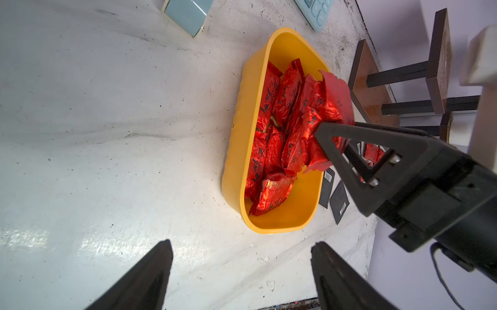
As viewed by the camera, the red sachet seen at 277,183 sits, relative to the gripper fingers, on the right.
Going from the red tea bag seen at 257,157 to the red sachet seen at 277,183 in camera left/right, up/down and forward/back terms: 2.6 cm right, 3.4 cm down and 1.0 cm back.
